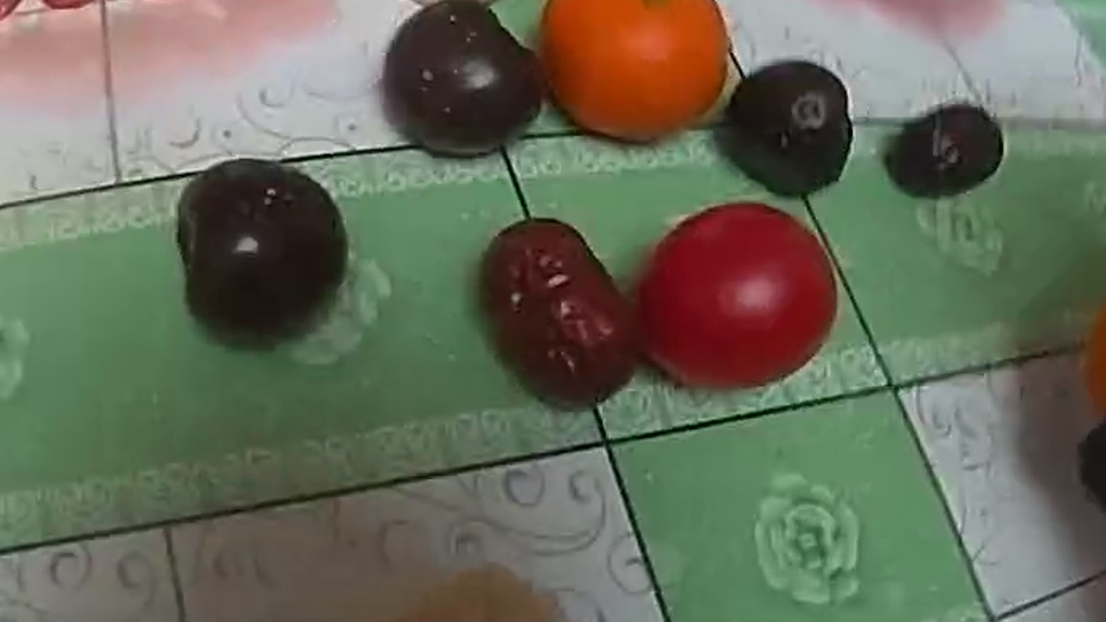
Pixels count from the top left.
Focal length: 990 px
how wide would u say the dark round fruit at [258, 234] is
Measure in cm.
2.4 centimeters.
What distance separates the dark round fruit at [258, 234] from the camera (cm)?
13.2 centimeters.
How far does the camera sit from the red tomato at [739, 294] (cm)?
13.7 centimeters.
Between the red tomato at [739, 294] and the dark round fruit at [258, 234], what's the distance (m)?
0.069 meters.
